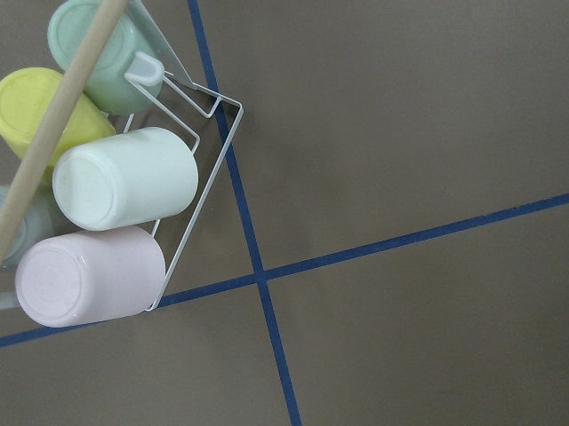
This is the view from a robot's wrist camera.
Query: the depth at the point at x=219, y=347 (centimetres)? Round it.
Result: It's 41 centimetres away.
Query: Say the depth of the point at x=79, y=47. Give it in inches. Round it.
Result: 10 inches, roughly.
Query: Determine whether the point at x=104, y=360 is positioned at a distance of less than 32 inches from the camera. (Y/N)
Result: Y
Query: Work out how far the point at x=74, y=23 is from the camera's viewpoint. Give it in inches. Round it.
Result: Estimated at 11 inches.
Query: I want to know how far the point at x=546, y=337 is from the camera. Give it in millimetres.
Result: Its depth is about 403 millimetres.
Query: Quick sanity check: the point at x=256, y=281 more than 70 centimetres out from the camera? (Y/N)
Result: N
